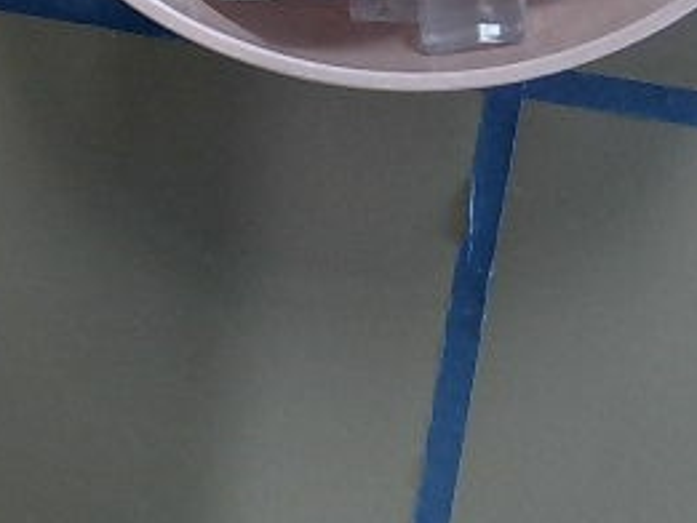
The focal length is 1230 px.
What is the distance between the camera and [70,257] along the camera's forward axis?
34.0 cm

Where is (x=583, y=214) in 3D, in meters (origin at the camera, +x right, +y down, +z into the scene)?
(0.064, -0.013, 0.342)

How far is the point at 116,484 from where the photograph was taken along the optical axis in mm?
343

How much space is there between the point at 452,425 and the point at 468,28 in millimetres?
114

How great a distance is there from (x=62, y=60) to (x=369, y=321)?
0.112 metres

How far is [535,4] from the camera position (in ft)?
0.963

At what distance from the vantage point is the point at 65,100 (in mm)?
337

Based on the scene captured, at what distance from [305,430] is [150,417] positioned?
0.140 feet

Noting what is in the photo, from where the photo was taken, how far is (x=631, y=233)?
13.48 inches

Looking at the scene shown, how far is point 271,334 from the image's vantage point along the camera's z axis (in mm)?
342

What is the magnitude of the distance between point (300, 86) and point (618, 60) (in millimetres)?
88

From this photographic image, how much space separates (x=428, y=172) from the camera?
340 mm

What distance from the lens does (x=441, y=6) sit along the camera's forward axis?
0.289 metres

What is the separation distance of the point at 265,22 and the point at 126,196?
8.1cm

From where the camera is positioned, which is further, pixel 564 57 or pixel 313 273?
pixel 313 273

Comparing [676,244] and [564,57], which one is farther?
[676,244]

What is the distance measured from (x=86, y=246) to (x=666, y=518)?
0.575 ft

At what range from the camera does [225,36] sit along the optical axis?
243mm

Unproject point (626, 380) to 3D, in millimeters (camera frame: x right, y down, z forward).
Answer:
(76, 32, 344)

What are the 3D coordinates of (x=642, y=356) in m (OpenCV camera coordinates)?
(0.080, 0.026, 0.344)
